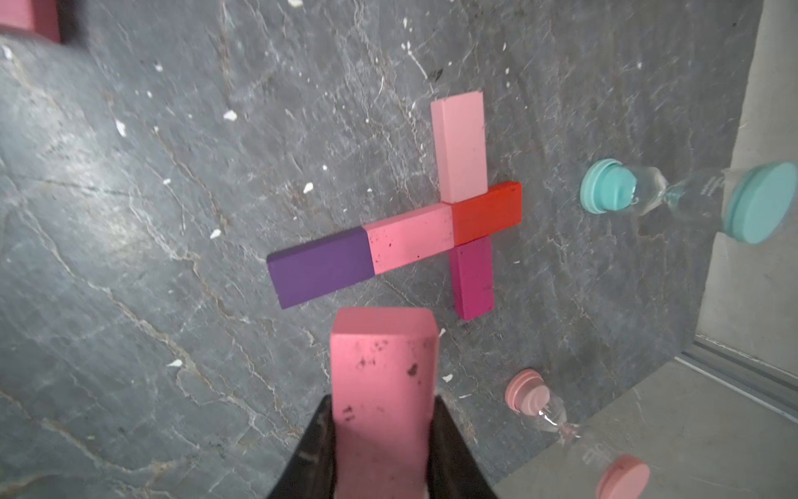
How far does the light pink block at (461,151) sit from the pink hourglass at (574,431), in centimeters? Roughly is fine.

24 centimeters

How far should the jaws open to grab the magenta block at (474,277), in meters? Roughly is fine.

0.03 meters

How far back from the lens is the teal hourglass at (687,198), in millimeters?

184 millimeters

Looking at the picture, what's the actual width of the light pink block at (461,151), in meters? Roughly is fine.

0.03 meters

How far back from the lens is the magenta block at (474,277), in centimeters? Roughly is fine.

21 centimeters

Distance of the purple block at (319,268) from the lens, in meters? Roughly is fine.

0.17 meters

